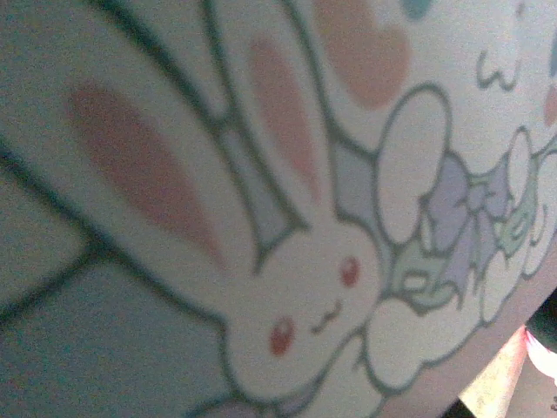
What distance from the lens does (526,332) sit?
0.411 meters
